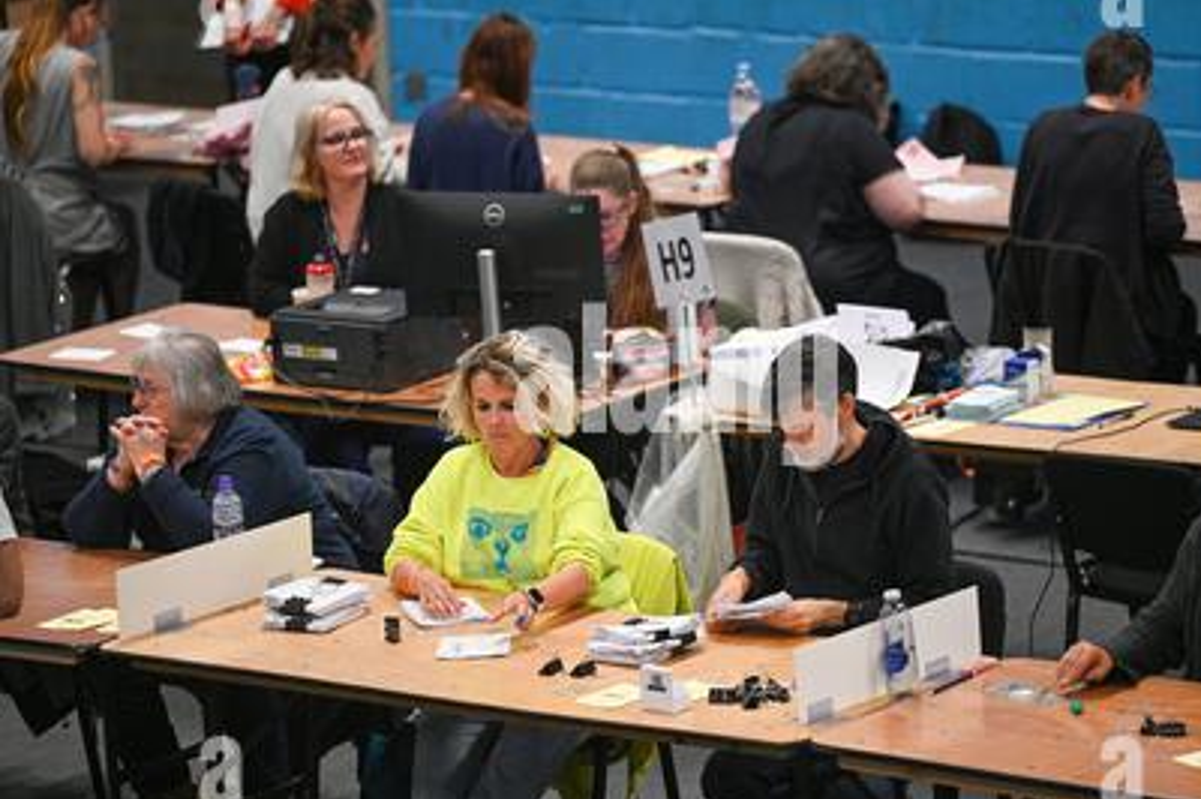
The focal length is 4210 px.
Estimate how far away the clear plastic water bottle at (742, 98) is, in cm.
1559.5
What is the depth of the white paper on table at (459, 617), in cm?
861.6
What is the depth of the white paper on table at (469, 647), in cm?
831.4
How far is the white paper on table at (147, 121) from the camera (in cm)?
1620.0
